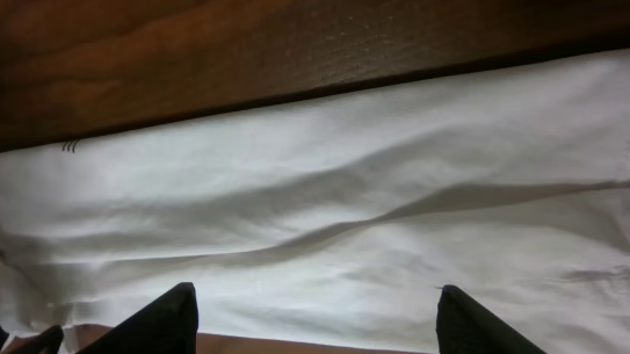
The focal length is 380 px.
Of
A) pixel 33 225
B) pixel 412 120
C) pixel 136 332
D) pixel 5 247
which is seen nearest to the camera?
pixel 136 332

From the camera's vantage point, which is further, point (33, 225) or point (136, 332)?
point (33, 225)

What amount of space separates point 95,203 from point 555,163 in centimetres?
25.9

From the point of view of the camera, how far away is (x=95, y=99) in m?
0.212

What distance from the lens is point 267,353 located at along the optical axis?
0.965 ft

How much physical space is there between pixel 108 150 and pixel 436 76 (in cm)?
18.6

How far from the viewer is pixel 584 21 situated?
12.4cm

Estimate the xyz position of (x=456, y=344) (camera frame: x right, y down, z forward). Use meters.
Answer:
(0.032, 0.037, 0.083)

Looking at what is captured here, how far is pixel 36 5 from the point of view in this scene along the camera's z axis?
19.2 centimetres

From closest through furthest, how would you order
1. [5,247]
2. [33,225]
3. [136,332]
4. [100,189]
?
1. [136,332]
2. [100,189]
3. [33,225]
4. [5,247]

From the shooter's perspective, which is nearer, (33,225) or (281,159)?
(281,159)

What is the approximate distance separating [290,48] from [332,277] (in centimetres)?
13.3

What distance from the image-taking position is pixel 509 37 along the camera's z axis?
13.3 cm

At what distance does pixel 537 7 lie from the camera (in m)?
0.126

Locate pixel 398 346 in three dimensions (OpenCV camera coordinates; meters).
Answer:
(0.052, 0.106, 0.234)

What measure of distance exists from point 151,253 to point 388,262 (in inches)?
6.26

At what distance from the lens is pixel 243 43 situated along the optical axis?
16.7 cm

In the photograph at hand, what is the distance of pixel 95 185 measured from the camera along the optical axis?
9.37 inches

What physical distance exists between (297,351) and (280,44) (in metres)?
0.220

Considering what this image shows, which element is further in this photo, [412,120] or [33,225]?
[33,225]

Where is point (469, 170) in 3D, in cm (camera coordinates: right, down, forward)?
(6.6, -0.3, 16.0)

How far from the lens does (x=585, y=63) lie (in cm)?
12.7

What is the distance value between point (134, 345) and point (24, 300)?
1.173 ft
